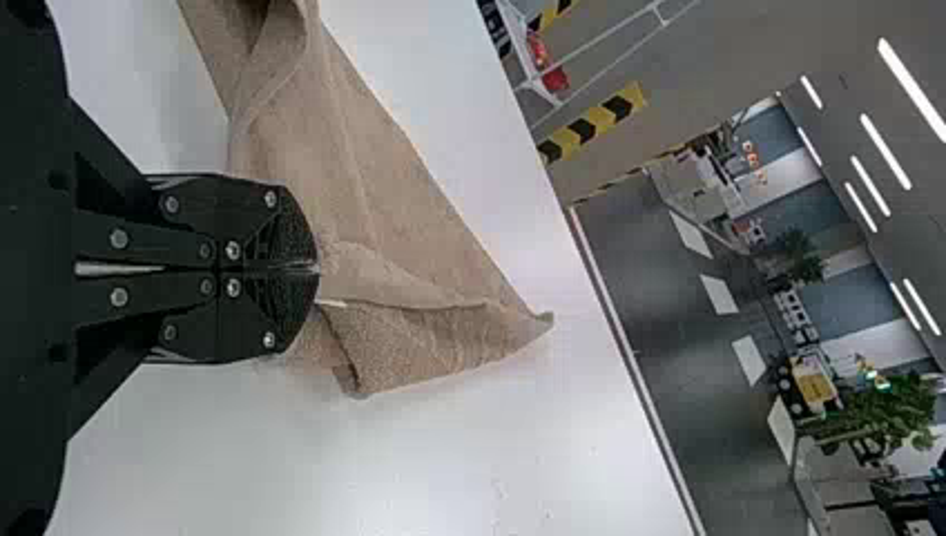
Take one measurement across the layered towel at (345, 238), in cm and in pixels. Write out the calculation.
Physical size ≈ 27.9 cm
Edges: (193, 32), (447, 375)
Size in the image = √((447 − 193)² + (375 − 32)²) = 427 px
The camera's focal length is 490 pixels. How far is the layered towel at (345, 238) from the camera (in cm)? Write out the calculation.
Distance from the camera = focal length × physical size / size in the image = 490 × 27.9 / 427 = 32.0 cm
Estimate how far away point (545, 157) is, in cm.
242.1
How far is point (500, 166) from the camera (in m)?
0.563
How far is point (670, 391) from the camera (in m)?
3.386
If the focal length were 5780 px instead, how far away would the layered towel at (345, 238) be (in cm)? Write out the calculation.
Distance from the camera = focal length × physical size / size in the image = 5780 × 27.9 / 427 = 377.7 cm
